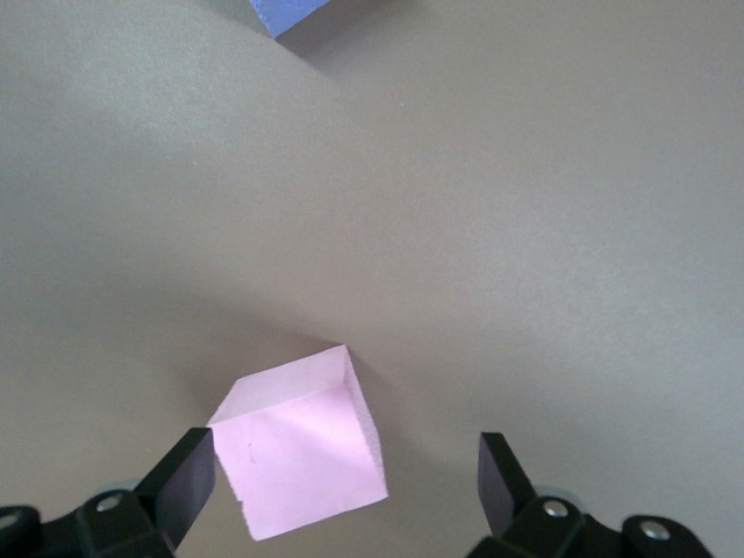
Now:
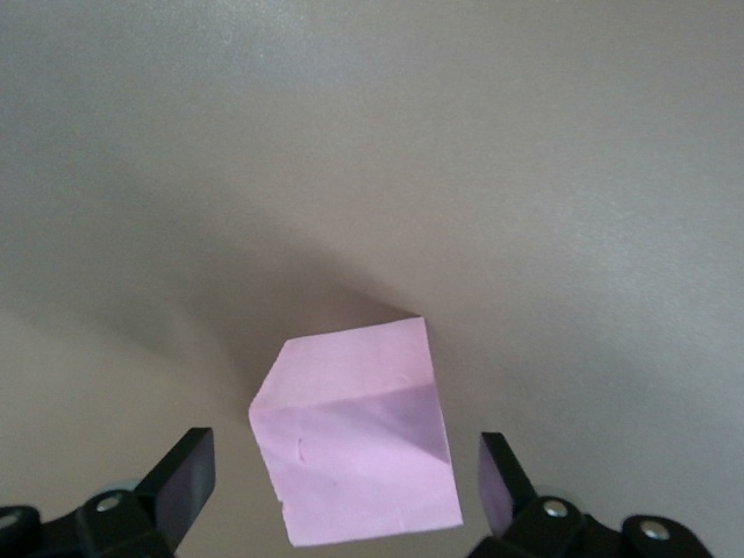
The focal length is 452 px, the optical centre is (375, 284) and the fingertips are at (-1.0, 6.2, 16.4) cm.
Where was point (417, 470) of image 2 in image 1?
[345, 456]
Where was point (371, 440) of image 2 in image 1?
[305, 437]
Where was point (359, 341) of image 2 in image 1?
[293, 368]
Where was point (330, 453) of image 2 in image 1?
[275, 453]
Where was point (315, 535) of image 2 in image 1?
[272, 526]
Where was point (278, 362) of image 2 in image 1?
[230, 394]
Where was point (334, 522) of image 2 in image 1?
[286, 512]
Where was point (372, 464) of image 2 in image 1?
[309, 456]
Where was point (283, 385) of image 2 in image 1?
[233, 406]
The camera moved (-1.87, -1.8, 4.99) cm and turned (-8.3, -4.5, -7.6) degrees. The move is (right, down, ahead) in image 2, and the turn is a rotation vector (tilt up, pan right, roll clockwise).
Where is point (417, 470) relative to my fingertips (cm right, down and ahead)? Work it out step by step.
Same point in image 1: (345, 456)
Lens distortion: small
With the camera's turn undone = (345, 456) rotated by (8.3, 4.5, 7.6) degrees = (364, 381)
Parallax in y = 381 - 470 = -89 px
Pixels from centre = 381 - 284 = 97 px
Depth = (focal length * move down - pixels from centre * move ahead) / parallax = (452 * (-1.8) - 97 * 4.99) / (-89) = (-813.6 - 484.03) / (-89) = -1297.63 / (-89) = 14.6 cm
Right of the camera = (x - centre x) * depth / focal length = (417 - 375) * 14.6 / 452 = 1.4 cm
Down from the camera = (y - centre y) * depth / focal length = (470 - 284) * 14.6 / 452 = 6.0 cm
From the fingertips = (right, down, depth) - fingertips = (1.4, 6.0, 14.6) - (-1.0, 6.2, 16.4) = (2.4, -0.2, -1.8) cm
Between the fingers? maybe
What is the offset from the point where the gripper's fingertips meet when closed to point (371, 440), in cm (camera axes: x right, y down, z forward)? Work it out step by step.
Same point in image 1: (305, 437)
Lens distortion: small
With the camera's turn undone = (305, 437) rotated by (8.3, 4.5, 7.6) degrees = (328, 358)
Parallax in y = 358 - 440 = -82 px
Pixels from centre = 358 - 284 = 74 px
Depth = (focal length * move down - pixels from centre * move ahead) / parallax = (452 * (-1.8) - 74 * 4.99) / (-82) = (-813.6 - 369.26) / (-82) = -1182.86 / (-82) = 14.4 cm
Right of the camera = (x - centre x) * depth / focal length = (371 - 375) * 14.4 / 452 = -0.1 cm
Down from the camera = (y - centre y) * depth / focal length = (440 - 284) * 14.4 / 452 = 5.0 cm
From the fingertips = (right, down, depth) - fingertips = (-0.1, 5.0, 14.4) - (-1.0, 6.2, 16.4) = (0.9, -1.2, -2.0) cm
Between the fingers? maybe
